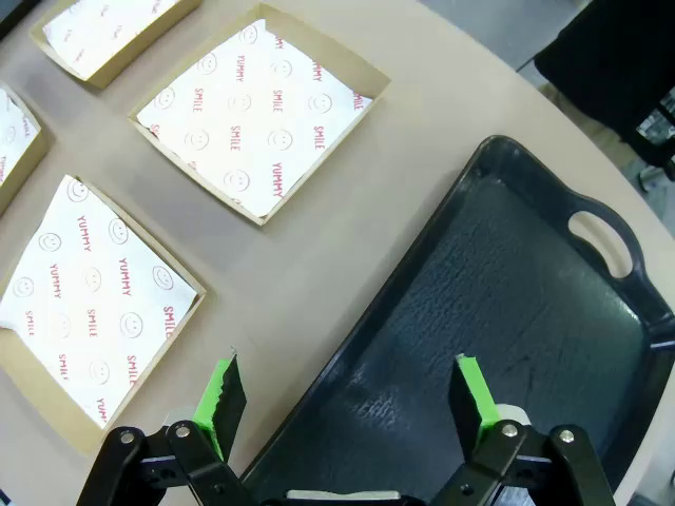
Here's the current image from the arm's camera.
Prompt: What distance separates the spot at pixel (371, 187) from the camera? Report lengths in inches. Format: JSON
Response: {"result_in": 10.7}

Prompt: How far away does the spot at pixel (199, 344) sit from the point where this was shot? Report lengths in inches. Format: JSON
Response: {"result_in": 9.4}

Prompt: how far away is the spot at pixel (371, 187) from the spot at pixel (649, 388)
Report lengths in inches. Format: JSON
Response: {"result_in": 12.7}

